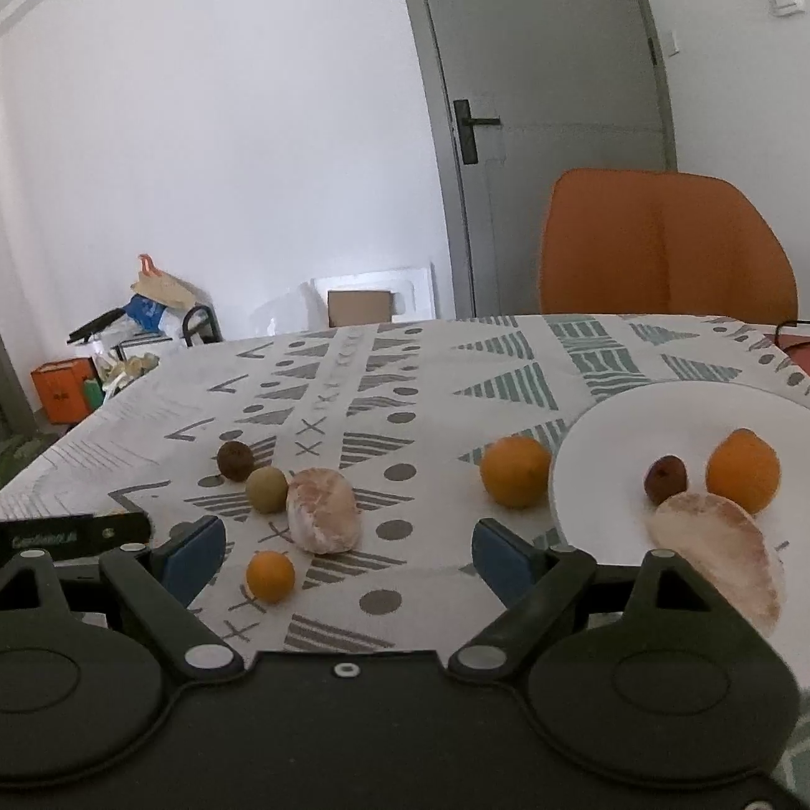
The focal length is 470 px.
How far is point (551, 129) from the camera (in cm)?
127.7
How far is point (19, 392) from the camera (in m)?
2.262
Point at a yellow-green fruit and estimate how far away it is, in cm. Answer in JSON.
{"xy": [265, 485], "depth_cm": 26.4}
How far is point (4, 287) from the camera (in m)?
2.064
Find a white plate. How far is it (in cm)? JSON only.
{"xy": [601, 507], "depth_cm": 19.0}
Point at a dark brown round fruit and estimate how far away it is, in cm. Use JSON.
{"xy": [667, 476], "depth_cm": 19.4}
